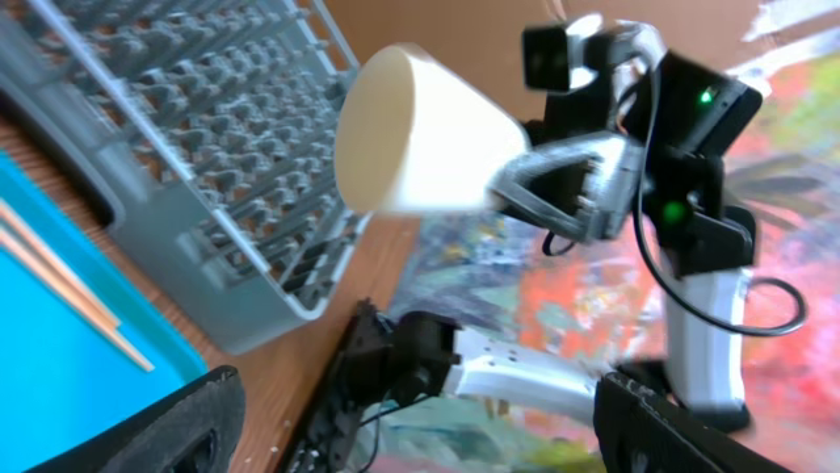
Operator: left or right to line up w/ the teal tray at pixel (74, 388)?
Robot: Left.
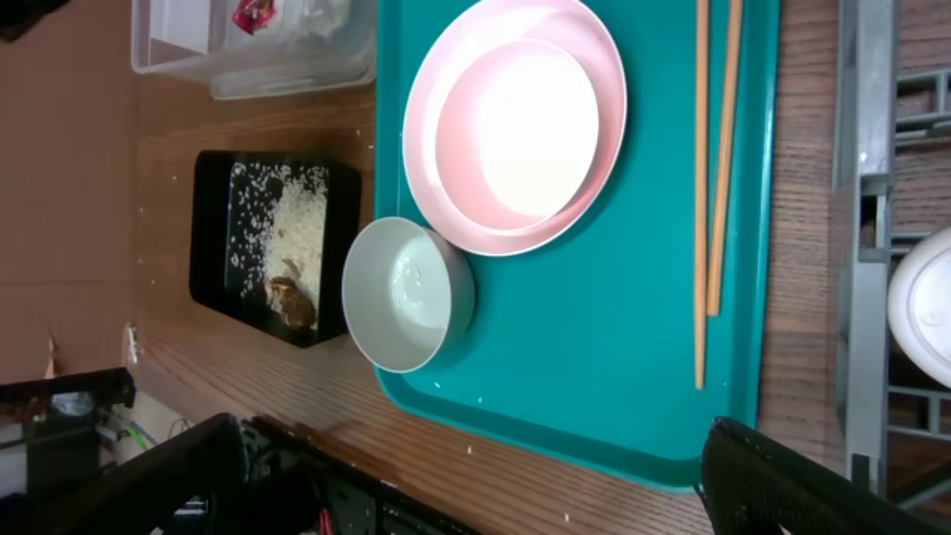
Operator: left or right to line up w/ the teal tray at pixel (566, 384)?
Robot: Right.
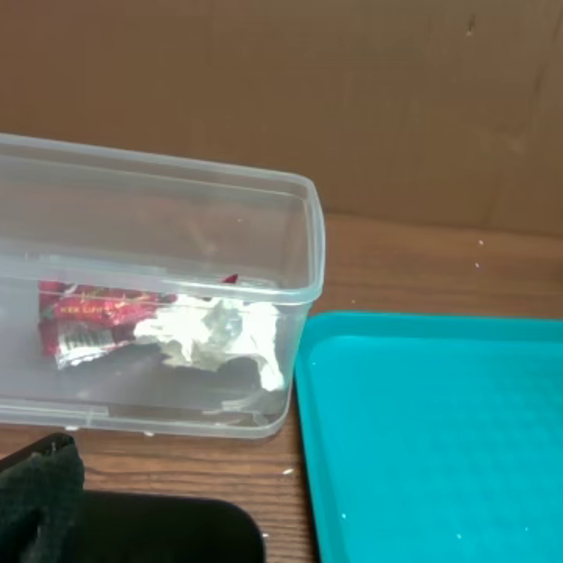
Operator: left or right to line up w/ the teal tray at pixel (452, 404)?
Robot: Right.
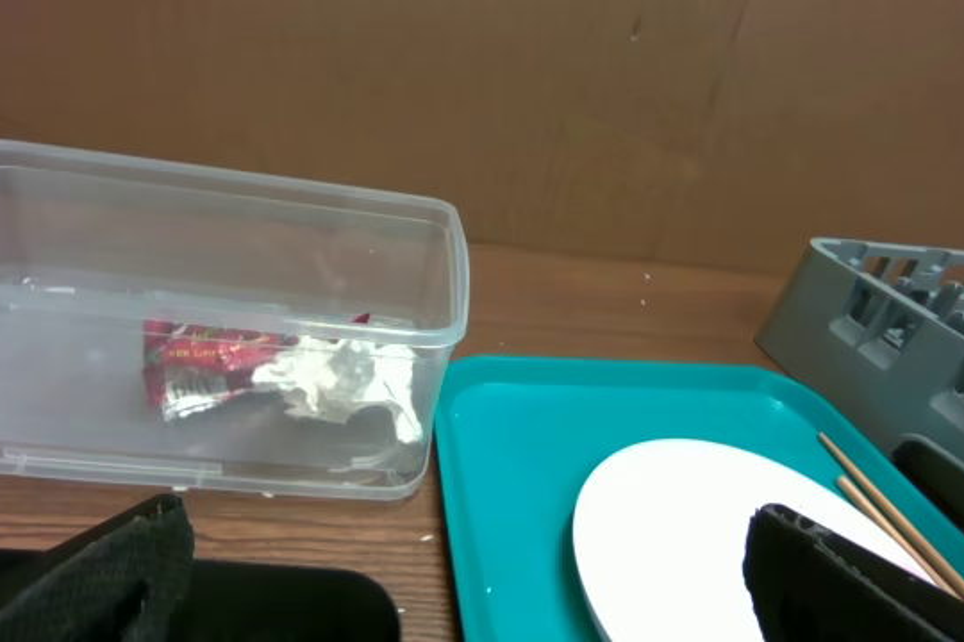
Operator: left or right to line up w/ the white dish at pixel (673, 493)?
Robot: Right.
